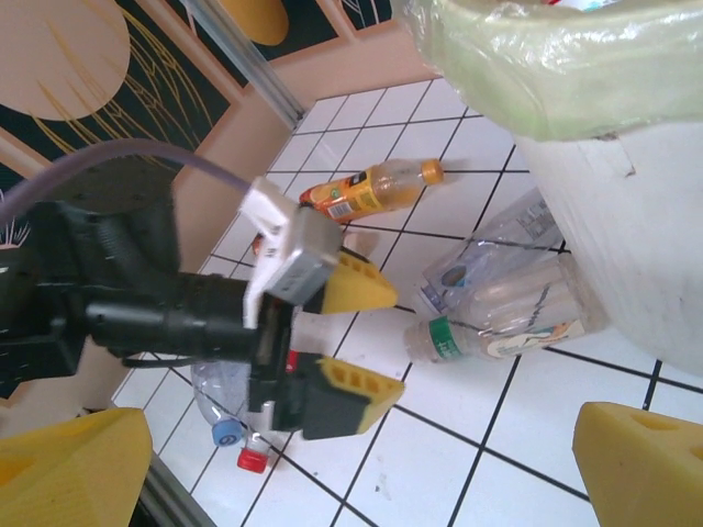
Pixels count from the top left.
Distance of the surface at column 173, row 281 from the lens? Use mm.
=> about 258 mm
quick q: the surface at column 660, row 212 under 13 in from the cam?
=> yes
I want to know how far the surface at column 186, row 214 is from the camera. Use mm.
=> about 846 mm
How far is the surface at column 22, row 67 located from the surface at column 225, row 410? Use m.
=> about 0.605 m
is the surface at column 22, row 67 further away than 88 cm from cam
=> no
